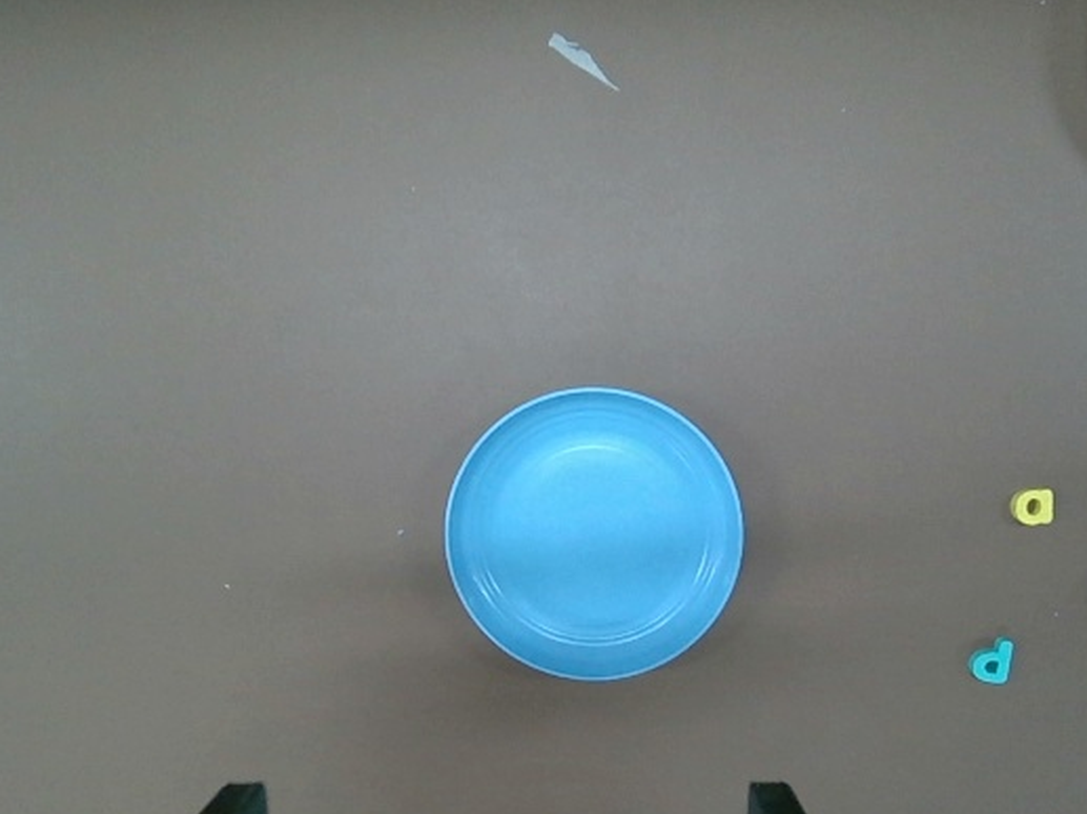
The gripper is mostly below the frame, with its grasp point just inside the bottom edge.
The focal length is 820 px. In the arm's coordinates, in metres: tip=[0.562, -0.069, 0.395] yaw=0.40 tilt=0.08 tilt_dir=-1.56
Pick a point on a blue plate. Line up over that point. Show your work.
Blue plate: at (593, 510)
Spot straight below the gripper: (564, 490)
Error right in the image ≈ 0.020 m
Error up in the image ≈ -0.014 m
Image right, in the arm's axes = (cos(yaw), sin(yaw)) = (cos(0.40), sin(0.40)) = (0.921, 0.389)
Image up, in the arm's axes = (-sin(yaw), cos(yaw)) = (-0.389, 0.921)
Move = error right × image right + error up × image up = 0.020 × (0.921, 0.389) + (-0.014) × (-0.389, 0.921) = (0.024, -0.005) m
Goal = tip + move = (0.562, -0.069) + (0.024, -0.005) = (0.586, -0.074) m
Distance to move = √(0.024² + (-0.005)²) = 0.025 m
Already lined up (within 0.02 m)? 0.025 ≥ 0.02, so no
